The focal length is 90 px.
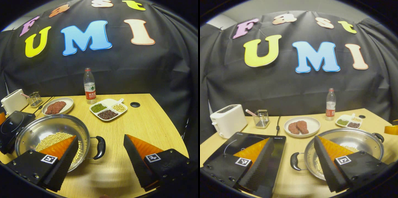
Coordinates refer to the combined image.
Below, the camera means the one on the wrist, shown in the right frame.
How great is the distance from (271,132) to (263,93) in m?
0.355

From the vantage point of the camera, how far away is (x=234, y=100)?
64.2cm

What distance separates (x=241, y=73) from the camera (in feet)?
1.972

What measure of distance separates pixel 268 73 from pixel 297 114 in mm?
436

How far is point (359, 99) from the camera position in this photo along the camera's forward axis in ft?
2.172

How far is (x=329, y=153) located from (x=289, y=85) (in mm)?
608

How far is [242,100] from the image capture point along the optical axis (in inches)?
25.47

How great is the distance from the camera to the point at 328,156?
3.05 inches

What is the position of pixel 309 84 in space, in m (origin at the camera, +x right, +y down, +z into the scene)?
(0.079, -0.126, 0.655)

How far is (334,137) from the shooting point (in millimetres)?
307

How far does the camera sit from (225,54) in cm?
53.7

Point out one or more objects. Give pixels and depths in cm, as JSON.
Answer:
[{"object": "toaster", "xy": [227, 119], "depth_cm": 35.0}]

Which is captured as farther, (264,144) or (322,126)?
(322,126)

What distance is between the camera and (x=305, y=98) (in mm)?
670

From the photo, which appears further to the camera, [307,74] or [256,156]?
[307,74]

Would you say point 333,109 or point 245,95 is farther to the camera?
point 245,95

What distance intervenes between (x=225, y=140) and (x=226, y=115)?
182 millimetres

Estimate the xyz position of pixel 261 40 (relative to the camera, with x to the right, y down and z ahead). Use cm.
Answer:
(-32.3, -60.6, 57.0)
